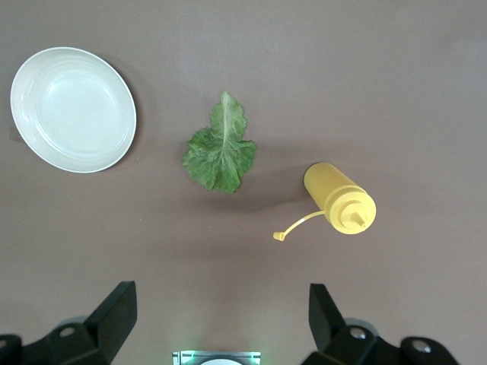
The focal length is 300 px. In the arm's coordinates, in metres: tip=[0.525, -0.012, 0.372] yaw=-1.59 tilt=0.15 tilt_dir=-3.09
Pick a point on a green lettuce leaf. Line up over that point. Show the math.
Green lettuce leaf: at (218, 157)
Where the gripper would land: (234, 162)
Error right in the picture ≈ -0.026 m
Error up in the picture ≈ 0.009 m
Picture right, in the arm's axes = (cos(yaw), sin(yaw)) = (cos(-1.59), sin(-1.59)) = (-0.019, -1.000)
Picture up, in the arm's axes = (-sin(yaw), cos(yaw)) = (1.000, -0.019)
Move = error right × picture right + error up × picture up = -0.026 × (-0.019, -1.000) + 0.009 × (1.000, -0.019) = (0.009, 0.026) m
Target = tip + move = (0.525, -0.012) + (0.009, 0.026) = (0.534, 0.014) m
Distance to move = √(0.009² + 0.026²) = 0.028 m
Lined up to begin with (within 0.02 m)? 0.028 ≥ 0.02, so no
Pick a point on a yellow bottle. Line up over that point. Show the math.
Yellow bottle: at (345, 204)
Where the gripper would land: (234, 162)
Error right in the picture ≈ 0.144 m
Error up in the picture ≈ -0.026 m
Picture right, in the arm's axes = (cos(yaw), sin(yaw)) = (cos(-1.59), sin(-1.59)) = (-0.019, -1.000)
Picture up, in the arm's axes = (-sin(yaw), cos(yaw)) = (1.000, -0.019)
Move = error right × picture right + error up × picture up = 0.144 × (-0.019, -1.000) + (-0.026) × (1.000, -0.019) = (-0.029, -0.144) m
Target = tip + move = (0.525, -0.012) + (-0.029, -0.144) = (0.496, -0.156) m
Distance to move = √((-0.029)² + (-0.144)²) = 0.147 m
Lined up to begin with (within 0.02 m)? 0.147 ≥ 0.02, so no
